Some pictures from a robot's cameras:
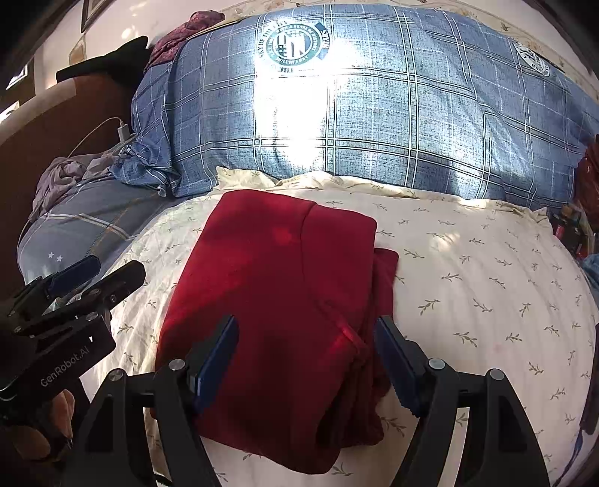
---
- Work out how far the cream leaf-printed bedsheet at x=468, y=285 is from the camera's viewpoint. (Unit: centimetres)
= 21.1
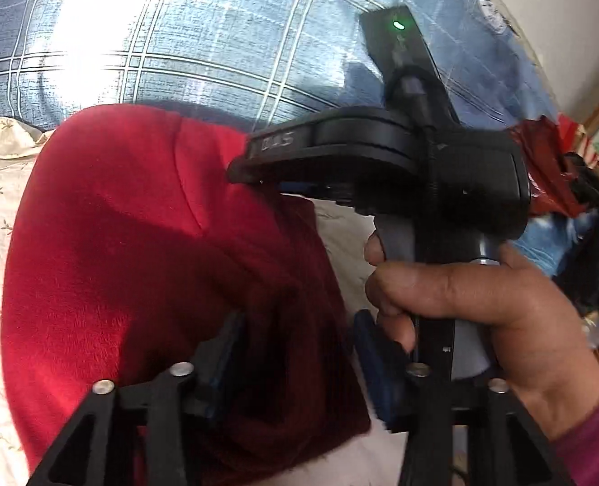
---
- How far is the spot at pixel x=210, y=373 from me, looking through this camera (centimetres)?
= 7.6
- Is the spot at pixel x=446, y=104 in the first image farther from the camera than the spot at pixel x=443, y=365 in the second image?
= yes
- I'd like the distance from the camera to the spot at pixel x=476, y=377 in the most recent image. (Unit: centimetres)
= 10.7
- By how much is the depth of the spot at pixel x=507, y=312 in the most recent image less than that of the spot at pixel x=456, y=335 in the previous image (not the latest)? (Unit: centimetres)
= 9.0
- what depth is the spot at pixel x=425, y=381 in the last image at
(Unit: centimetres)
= 7.5
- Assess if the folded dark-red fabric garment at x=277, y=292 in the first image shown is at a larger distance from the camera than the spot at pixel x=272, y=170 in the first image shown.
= no
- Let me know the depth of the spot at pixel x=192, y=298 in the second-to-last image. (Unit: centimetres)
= 17.8
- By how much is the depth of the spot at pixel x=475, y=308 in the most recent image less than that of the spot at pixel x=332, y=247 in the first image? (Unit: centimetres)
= 11.4
